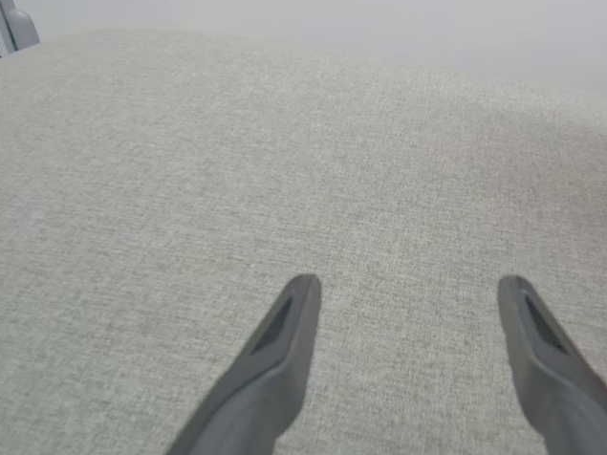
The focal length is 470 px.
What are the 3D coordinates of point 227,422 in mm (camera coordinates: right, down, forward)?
(-11, 28, 71)

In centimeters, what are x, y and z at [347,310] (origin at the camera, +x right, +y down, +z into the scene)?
(1.7, 3.2, 18.4)

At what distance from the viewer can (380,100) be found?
334 mm

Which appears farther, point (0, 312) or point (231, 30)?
point (231, 30)

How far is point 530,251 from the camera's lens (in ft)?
0.65

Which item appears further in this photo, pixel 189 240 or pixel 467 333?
pixel 189 240

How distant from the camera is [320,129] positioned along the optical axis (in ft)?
0.98

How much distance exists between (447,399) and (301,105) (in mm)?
230

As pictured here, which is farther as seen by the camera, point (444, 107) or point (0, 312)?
point (444, 107)

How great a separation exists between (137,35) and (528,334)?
18.96 inches

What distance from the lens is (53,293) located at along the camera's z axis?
0.675 feet

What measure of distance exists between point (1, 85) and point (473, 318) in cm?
36.5

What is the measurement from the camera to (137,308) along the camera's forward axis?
7.70 inches

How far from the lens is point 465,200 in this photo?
0.23 metres

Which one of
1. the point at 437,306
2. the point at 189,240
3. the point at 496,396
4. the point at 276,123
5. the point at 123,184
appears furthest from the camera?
the point at 276,123

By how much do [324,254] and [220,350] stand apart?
0.193 feet

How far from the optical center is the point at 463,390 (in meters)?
0.15

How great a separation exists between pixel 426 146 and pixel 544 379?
22.2cm

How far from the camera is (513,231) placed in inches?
8.32

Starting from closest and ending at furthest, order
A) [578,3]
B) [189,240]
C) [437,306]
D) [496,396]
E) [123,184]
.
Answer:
1. [496,396]
2. [437,306]
3. [189,240]
4. [123,184]
5. [578,3]

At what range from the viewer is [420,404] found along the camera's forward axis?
0.15 metres

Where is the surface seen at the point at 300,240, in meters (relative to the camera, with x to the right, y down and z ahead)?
(-0.001, 0.006, 0.216)

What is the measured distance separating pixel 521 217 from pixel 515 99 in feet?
0.54
